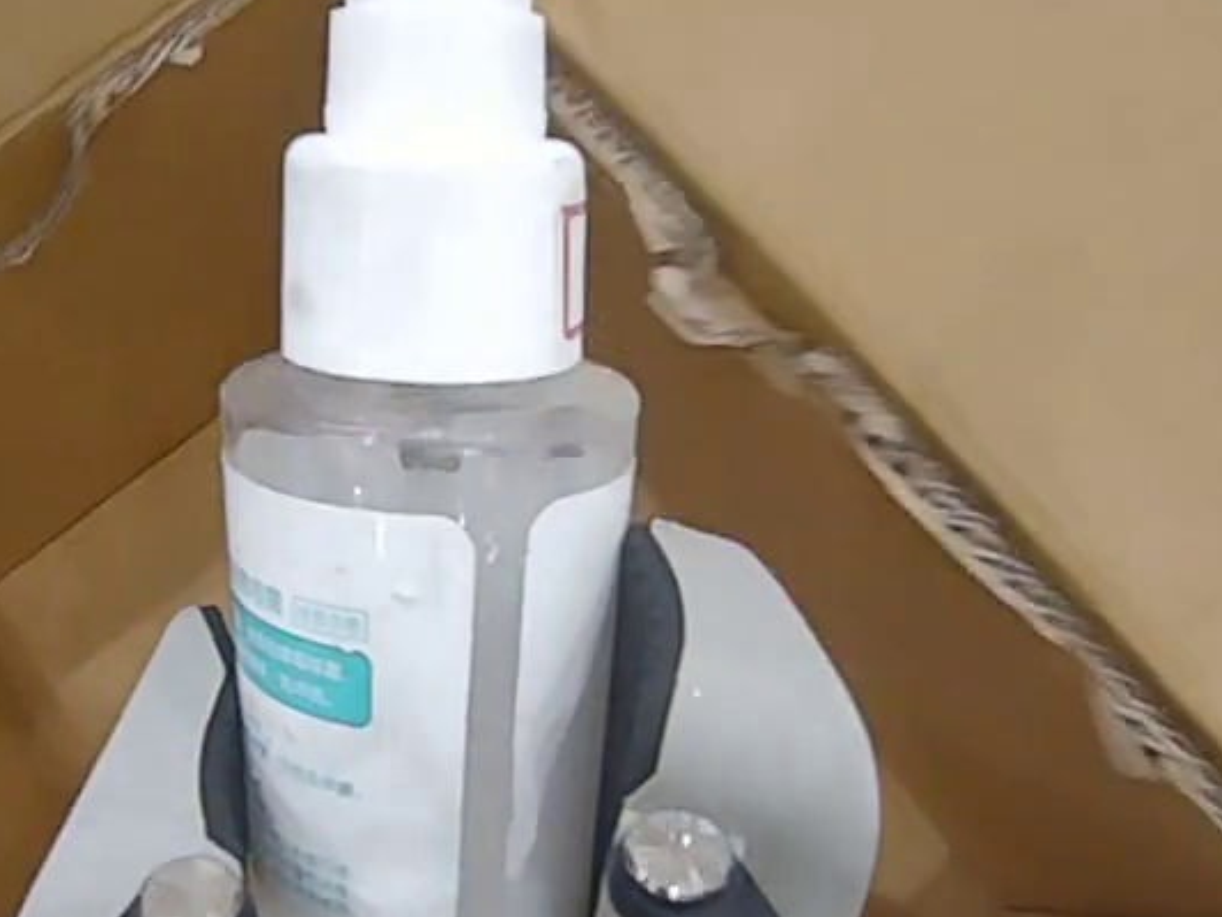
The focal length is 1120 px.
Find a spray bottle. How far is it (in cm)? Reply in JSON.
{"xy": [423, 463], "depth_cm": 9.4}
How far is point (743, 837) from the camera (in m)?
0.089
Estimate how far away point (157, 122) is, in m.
0.273
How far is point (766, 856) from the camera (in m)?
0.089
